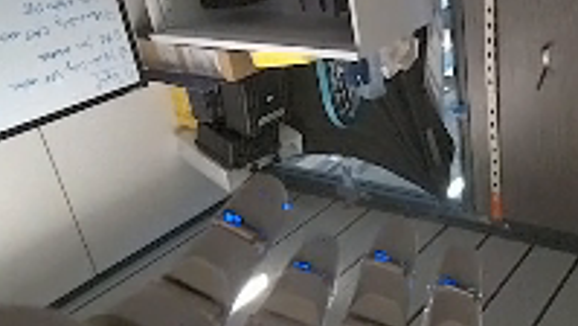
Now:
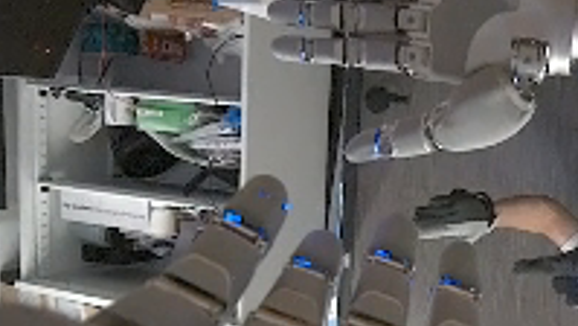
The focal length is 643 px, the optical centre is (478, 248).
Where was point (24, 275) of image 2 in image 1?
[156, 28]
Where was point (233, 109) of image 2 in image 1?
out of view
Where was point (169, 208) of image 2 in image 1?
out of view
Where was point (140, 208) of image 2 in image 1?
out of view
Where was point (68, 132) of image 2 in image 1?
out of view
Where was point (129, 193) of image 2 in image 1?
out of view
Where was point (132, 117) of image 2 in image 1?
out of view
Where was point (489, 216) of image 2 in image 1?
out of view
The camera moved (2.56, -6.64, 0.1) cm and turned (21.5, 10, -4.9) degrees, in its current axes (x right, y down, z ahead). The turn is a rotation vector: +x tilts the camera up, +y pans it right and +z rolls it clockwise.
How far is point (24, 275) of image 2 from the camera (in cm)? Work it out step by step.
Same point in image 1: (156, 28)
Lens distortion: small, but non-square pixels can throw off triangulation
Estimated depth ≈ 201.8 cm
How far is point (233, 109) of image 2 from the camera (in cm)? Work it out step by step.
Same point in image 1: out of view, so can't triangulate
Estimated depth ≈ 184.4 cm
